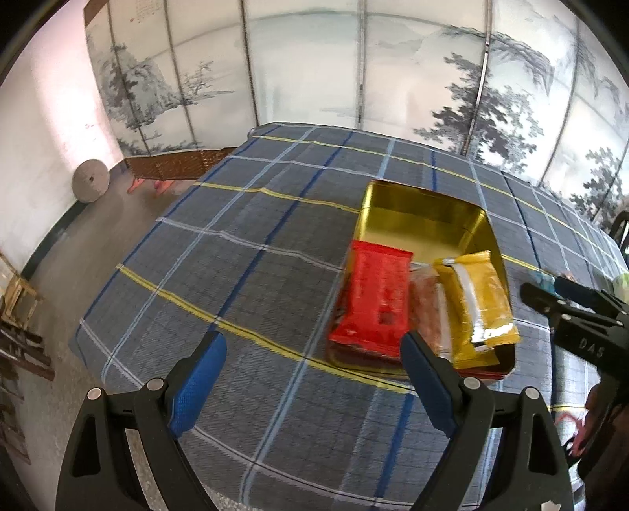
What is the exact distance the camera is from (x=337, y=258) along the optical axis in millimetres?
283

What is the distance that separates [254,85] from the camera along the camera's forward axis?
861mm

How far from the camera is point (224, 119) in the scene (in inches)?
41.36

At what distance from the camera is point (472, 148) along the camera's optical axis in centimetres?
77.9

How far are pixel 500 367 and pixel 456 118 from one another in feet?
3.236

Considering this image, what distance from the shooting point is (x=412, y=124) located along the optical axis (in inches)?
32.90

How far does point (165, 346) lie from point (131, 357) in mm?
50

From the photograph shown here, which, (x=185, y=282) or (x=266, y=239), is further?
(x=266, y=239)

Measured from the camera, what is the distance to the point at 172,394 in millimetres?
62

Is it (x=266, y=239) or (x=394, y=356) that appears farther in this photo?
(x=266, y=239)

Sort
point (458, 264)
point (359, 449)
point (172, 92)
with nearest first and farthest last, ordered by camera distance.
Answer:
point (359, 449) < point (458, 264) < point (172, 92)

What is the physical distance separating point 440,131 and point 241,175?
86.5 centimetres

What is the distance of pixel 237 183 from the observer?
15.60 inches

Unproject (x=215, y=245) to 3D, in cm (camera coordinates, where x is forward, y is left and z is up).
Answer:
(30.3, 13.0, 2.9)

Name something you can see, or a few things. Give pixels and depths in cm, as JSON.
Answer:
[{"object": "silver seam strip", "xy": [472, 300], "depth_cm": 17.0}, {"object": "red outer wall", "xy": [488, 376], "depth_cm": 14.5}]

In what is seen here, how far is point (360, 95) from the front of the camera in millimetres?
824

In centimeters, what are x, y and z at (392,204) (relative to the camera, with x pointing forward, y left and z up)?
(32.1, -11.1, 8.9)

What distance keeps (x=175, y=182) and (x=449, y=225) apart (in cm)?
194.6
